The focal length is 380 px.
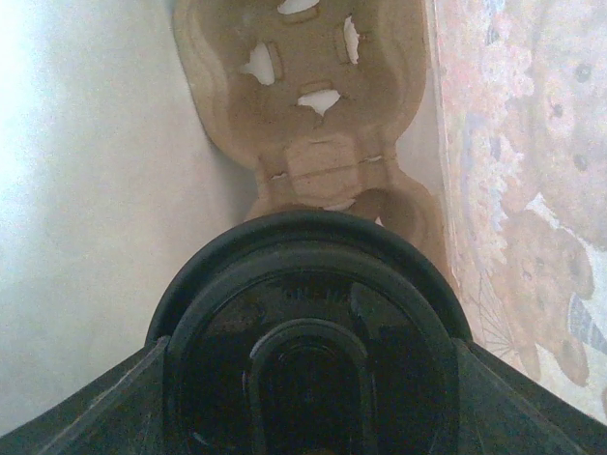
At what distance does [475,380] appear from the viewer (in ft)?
0.271

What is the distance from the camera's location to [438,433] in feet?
0.285

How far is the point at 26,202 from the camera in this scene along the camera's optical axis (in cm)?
14.7

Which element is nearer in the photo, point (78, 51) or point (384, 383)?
point (384, 383)

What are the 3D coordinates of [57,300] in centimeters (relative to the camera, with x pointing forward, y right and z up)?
(15.6, -10.3, -3.1)

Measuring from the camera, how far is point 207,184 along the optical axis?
208 mm

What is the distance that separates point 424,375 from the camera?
0.287ft

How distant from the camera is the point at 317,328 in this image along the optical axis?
0.087m

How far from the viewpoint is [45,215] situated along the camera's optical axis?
15.2 cm

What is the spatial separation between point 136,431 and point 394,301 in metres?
0.065

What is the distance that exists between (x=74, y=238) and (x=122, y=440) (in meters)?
0.111

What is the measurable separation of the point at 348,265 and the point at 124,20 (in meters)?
0.163

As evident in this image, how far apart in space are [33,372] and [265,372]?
12.3cm

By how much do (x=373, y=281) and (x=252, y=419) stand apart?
43 millimetres

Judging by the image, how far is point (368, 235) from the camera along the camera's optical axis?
0.101 m

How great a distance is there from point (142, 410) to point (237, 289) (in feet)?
0.112

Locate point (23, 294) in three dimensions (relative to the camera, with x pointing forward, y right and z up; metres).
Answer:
(0.147, -0.111, -0.026)

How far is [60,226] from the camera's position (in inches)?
6.15

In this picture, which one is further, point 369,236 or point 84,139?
point 84,139

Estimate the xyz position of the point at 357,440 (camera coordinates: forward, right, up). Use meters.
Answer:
(0.087, 0.012, -0.049)

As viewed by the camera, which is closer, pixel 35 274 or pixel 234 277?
pixel 234 277
